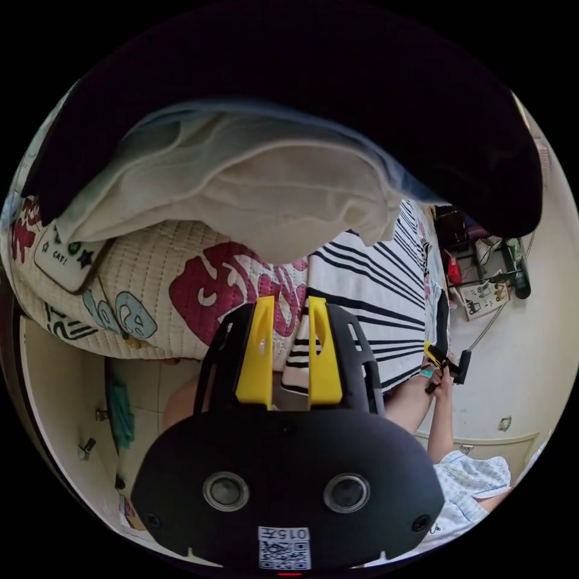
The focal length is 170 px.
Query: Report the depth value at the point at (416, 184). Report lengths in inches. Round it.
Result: About 3 in
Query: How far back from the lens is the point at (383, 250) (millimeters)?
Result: About 390 mm
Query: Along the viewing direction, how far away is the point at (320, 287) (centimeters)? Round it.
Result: About 25 cm
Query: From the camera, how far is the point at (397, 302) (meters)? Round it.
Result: About 0.41 m
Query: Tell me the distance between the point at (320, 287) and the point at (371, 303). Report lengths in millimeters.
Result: About 147 mm
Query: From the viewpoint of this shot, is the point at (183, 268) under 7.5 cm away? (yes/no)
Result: No
